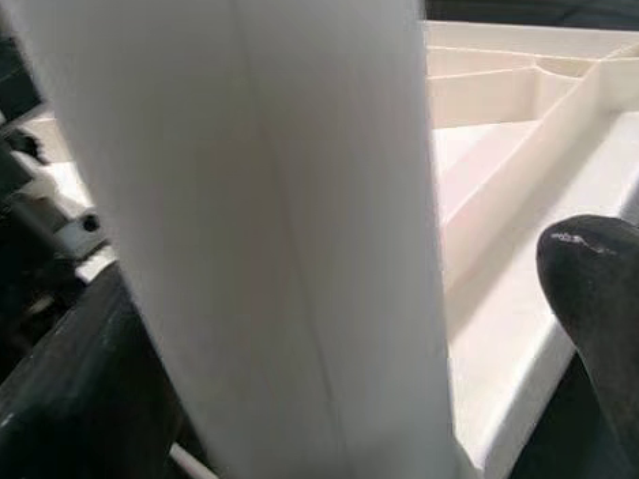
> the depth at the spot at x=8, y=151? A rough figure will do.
12 cm
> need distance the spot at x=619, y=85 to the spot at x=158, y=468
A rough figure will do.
34 cm
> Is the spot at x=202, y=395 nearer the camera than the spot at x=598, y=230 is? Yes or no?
yes
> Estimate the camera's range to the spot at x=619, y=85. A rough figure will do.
32 cm
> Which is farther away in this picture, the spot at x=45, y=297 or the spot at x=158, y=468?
the spot at x=45, y=297
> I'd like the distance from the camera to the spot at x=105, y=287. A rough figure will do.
7 cm
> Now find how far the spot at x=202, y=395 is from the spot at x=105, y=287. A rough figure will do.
2 cm
